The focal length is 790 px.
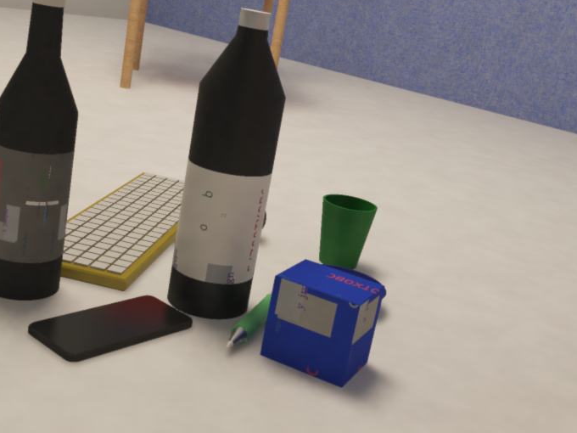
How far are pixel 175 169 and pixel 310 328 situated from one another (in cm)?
70.2

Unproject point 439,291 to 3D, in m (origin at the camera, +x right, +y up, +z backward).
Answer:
(0.195, -0.097, -1.021)

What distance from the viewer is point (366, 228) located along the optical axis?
1.021 meters

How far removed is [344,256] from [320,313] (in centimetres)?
31.0

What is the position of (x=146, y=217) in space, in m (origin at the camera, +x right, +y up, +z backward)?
(-0.187, -0.002, -1.035)

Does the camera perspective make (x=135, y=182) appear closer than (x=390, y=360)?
No

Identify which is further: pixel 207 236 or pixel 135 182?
pixel 135 182

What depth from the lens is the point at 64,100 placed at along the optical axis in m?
0.740

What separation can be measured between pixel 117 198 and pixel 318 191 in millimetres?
428

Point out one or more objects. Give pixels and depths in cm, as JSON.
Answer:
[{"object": "box", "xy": [322, 321], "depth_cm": 72.1}, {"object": "cup", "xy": [344, 229], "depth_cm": 100.9}, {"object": "phone", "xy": [109, 328], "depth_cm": 73.5}, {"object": "bottle", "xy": [228, 176], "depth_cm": 77.0}]

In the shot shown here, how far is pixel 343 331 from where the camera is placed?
0.713 meters

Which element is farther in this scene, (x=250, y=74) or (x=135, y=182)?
(x=135, y=182)

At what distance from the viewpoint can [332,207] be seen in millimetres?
1007

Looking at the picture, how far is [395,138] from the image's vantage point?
209.7 cm

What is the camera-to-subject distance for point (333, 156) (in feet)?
5.654

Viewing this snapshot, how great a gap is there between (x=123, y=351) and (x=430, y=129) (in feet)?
5.902

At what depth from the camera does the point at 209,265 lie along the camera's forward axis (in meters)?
0.797

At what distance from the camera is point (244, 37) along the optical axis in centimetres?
76.1
